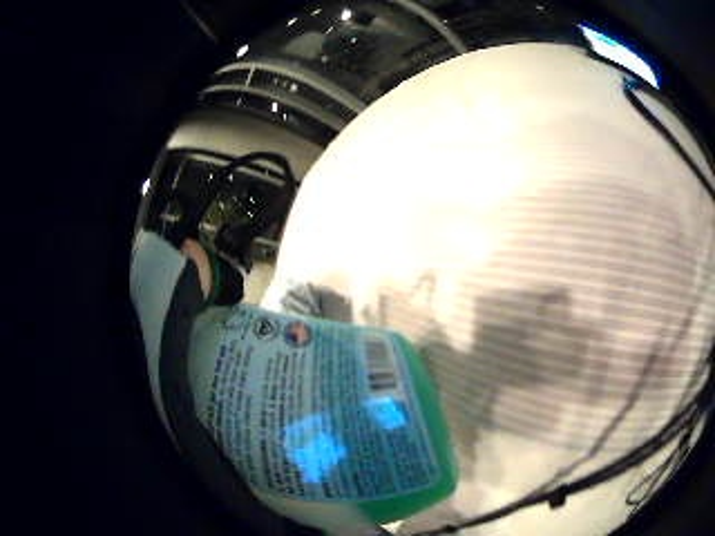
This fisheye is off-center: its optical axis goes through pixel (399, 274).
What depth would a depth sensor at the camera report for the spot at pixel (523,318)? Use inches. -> 2.6 inches
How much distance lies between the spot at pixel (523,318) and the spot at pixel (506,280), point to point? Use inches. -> 0.8 inches
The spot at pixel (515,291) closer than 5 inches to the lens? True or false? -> true
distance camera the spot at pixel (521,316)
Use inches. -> 2.7 inches
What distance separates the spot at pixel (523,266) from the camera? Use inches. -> 2.8 inches
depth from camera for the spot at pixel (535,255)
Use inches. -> 2.6 inches
